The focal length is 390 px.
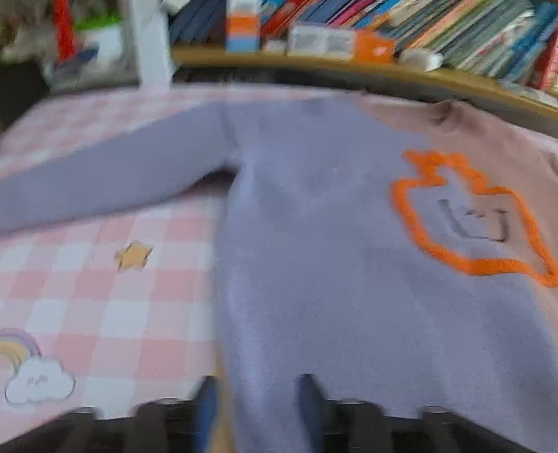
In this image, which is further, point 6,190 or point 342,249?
point 6,190

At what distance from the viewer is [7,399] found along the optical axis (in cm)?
15.3

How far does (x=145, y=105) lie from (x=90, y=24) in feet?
0.740

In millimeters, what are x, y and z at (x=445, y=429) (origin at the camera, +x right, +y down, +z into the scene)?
(41, 46, 77)

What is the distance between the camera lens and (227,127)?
1.133 ft

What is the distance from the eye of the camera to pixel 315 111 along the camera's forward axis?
0.408 metres

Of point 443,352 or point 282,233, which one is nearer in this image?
point 443,352

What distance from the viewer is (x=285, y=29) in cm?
52.8

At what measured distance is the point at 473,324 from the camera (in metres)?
0.196

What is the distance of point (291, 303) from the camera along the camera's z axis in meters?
0.205

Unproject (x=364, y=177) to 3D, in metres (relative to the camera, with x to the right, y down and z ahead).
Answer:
(0.071, -0.041, 0.316)

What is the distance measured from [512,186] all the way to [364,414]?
338 millimetres

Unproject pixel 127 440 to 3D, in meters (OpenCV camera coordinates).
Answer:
(-0.033, 0.045, 0.070)

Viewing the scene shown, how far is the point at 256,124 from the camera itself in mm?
363

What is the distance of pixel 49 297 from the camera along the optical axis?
0.685 feet

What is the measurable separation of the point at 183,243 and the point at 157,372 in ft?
0.319

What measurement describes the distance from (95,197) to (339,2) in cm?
45.5

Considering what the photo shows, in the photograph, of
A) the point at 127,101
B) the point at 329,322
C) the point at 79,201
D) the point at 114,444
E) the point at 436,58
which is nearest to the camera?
the point at 114,444

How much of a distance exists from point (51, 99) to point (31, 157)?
20.4 centimetres

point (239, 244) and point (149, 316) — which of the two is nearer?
point (149, 316)

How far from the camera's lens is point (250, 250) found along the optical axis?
0.772 feet

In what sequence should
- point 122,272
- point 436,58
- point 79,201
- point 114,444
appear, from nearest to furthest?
1. point 114,444
2. point 122,272
3. point 79,201
4. point 436,58

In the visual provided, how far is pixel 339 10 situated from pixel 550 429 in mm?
574
